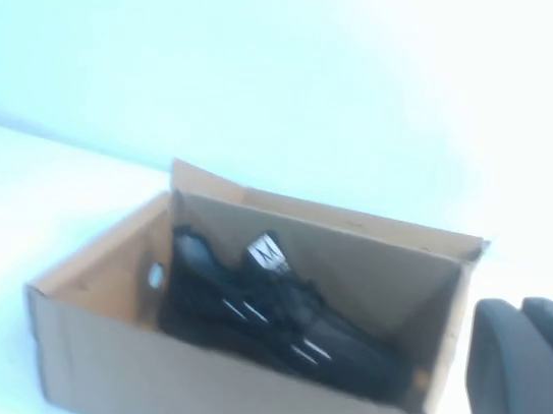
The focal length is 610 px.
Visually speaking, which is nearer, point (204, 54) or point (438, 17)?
point (438, 17)

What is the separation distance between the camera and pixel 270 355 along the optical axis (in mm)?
562

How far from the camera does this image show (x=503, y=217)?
30.96 inches

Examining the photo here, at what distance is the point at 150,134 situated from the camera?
3.257 feet

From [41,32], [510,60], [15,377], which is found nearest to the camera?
[15,377]

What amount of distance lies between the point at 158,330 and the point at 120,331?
19.0 cm

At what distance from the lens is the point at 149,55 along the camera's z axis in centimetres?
92.9

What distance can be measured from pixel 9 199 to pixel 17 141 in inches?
9.08

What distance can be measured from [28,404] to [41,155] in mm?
585

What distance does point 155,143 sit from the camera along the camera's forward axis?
99.5cm

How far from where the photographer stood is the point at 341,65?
0.800 meters

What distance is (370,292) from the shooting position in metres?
0.606

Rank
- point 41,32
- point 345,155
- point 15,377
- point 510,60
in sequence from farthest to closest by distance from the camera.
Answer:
point 41,32 → point 345,155 → point 510,60 → point 15,377

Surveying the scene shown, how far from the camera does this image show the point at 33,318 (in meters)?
0.491

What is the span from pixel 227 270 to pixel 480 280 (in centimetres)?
34.3

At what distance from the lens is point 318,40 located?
2.625 feet

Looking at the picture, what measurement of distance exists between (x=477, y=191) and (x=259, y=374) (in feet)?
1.570

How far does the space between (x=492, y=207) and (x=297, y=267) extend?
305mm

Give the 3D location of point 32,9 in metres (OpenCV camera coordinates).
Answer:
(-0.388, -0.313, 0.994)

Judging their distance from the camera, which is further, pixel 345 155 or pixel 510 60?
pixel 345 155

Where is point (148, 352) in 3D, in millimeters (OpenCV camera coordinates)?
(-95, 108, 450)

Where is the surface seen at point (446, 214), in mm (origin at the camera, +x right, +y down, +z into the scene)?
(227, 10, 820)

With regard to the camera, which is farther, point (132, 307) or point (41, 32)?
point (41, 32)
